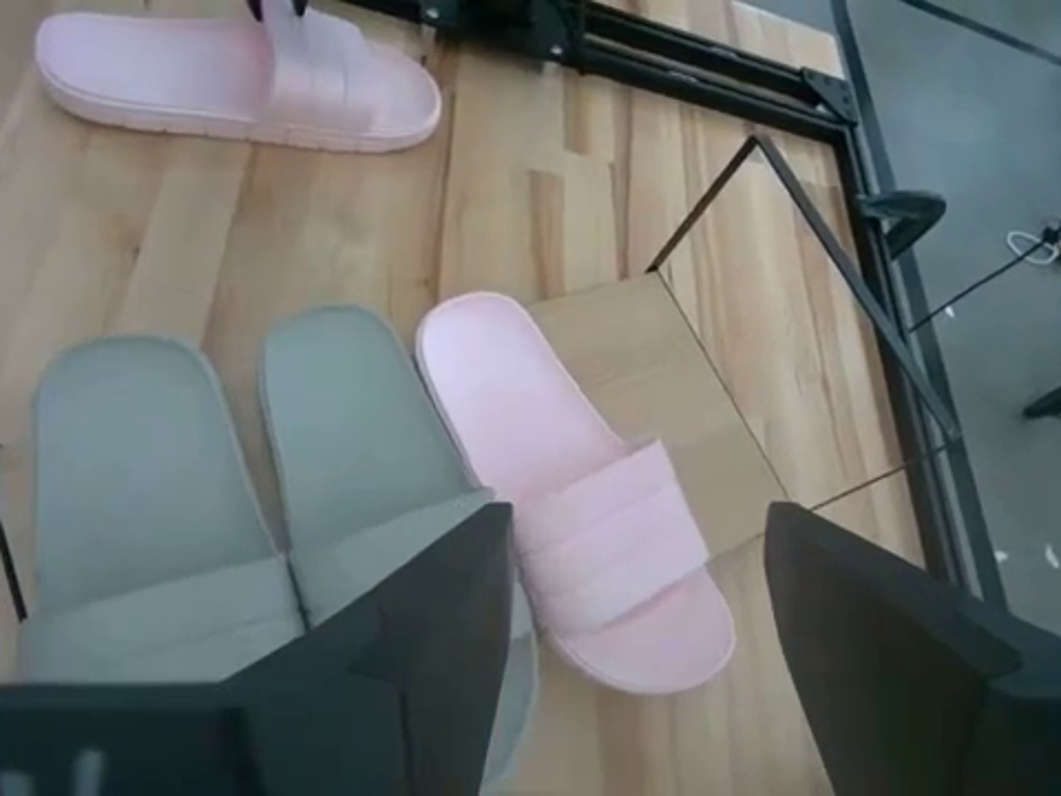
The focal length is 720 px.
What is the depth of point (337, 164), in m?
0.524
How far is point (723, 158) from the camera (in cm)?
68.0
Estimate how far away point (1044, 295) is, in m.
2.260
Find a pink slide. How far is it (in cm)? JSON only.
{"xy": [624, 595], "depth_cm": 35.9}
